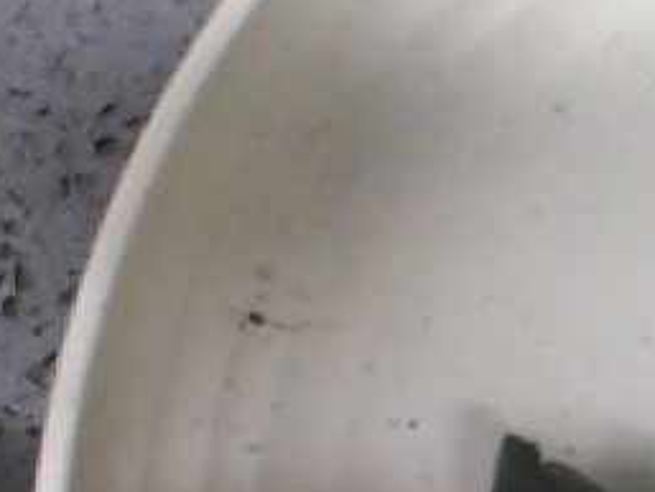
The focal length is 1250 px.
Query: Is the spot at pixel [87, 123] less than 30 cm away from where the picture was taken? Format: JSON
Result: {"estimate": true}
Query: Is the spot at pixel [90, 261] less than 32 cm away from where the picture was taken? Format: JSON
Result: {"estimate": true}
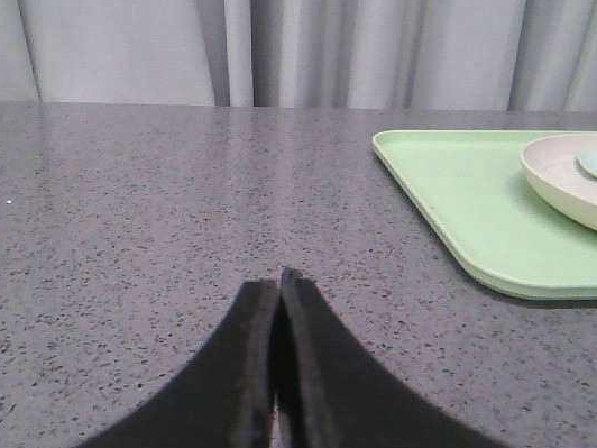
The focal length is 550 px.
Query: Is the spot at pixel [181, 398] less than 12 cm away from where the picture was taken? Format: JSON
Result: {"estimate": true}
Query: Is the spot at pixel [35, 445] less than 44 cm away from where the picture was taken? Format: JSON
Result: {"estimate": true}
